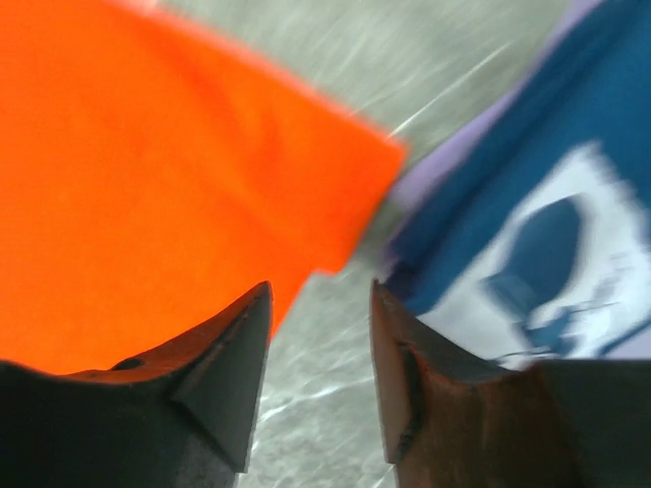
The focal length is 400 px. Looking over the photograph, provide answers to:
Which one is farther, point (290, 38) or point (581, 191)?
point (581, 191)

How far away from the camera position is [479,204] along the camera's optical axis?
0.668ft

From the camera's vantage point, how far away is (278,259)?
0.793 feet

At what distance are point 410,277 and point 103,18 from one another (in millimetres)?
189

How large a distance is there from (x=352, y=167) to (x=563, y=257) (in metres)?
0.13

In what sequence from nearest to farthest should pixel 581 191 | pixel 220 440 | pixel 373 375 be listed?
pixel 220 440, pixel 581 191, pixel 373 375

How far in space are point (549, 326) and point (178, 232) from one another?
0.22m

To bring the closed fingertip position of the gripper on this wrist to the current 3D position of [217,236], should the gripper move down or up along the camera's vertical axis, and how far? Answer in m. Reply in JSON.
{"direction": "up", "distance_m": 0.022}

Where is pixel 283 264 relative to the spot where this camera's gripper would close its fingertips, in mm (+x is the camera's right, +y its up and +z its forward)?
(-25, 5, 95)

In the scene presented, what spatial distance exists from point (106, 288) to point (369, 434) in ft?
0.75

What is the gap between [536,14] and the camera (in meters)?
0.23

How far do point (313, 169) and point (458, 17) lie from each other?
0.370 ft

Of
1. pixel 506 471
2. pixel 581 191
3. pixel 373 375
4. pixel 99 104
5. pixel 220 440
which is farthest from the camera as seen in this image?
pixel 373 375

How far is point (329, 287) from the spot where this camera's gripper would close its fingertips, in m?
0.11

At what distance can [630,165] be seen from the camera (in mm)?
226

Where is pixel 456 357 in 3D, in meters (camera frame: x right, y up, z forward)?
(0.025, -0.023, 0.080)

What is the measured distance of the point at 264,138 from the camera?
212 mm

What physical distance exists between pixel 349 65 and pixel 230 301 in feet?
0.50

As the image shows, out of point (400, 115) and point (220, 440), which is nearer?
point (220, 440)

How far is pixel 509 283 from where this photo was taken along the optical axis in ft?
0.73

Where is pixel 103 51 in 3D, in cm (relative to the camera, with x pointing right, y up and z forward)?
(-10.3, 8.6, 17.7)

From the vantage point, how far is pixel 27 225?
197 millimetres

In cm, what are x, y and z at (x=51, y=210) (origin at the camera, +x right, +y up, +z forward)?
(-14.1, 1.5, 19.7)

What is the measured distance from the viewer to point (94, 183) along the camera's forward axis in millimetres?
197

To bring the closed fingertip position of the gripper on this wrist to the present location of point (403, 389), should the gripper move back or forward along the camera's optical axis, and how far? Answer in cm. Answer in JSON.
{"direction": "back", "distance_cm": 7.7}

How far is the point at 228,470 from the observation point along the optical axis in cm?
8.9

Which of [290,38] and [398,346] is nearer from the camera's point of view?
[398,346]
